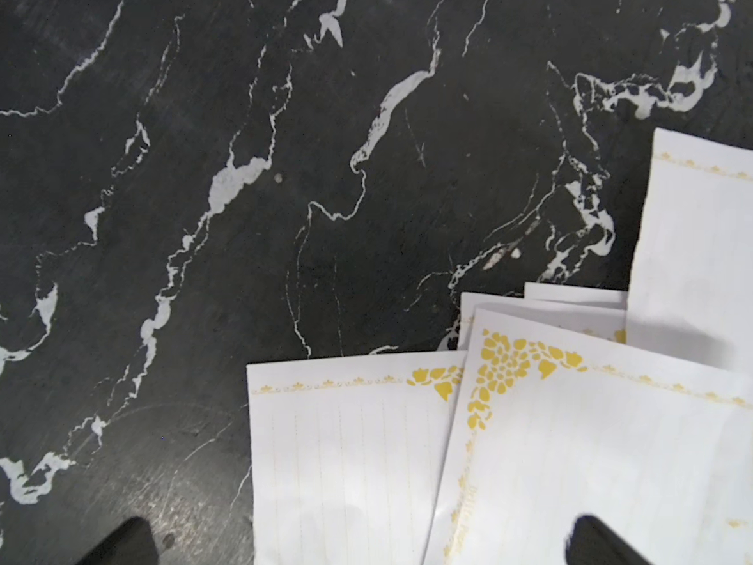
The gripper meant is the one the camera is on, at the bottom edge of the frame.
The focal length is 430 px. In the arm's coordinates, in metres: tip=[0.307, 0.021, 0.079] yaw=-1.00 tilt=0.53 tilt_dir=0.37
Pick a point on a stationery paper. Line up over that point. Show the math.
Stationery paper: pixel (348, 420)
Spot straight below the gripper: (343, 451)
Offset right in the image: about 0.001 m
Offset up in the image: about 0.011 m
Image right, in the arm's axes = (cos(yaw), sin(yaw)) = (cos(-1.00), sin(-1.00)) = (0.540, -0.841)
Image up, in the arm's axes = (-sin(yaw), cos(yaw)) = (0.841, 0.540)
Move = offset right * image right + offset up * image up = 0.001 * (0.540, -0.841) + 0.011 * (0.841, 0.540) = (0.010, 0.005) m
New position = tip + move = (0.307, 0.021) + (0.010, 0.005) = (0.317, 0.026) m
Length of the move = sqrt(0.010^2 + 0.005^2) = 0.011 m
Already lined up (within 0.02 m)? 0.011 < 0.02, so yes
